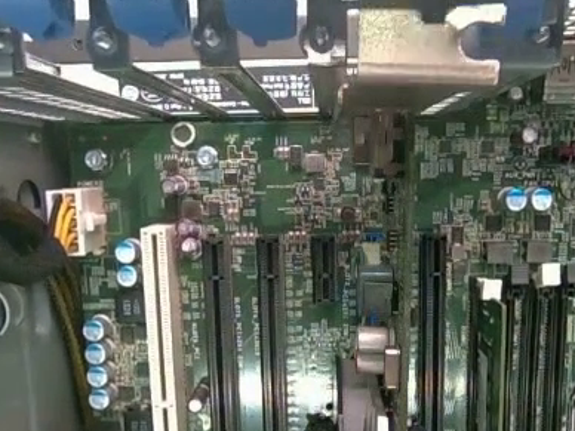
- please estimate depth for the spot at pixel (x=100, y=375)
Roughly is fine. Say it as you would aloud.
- twenty-two centimetres
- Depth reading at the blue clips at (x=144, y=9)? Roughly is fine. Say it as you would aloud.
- ten centimetres
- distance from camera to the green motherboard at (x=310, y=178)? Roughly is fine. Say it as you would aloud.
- twenty-two centimetres
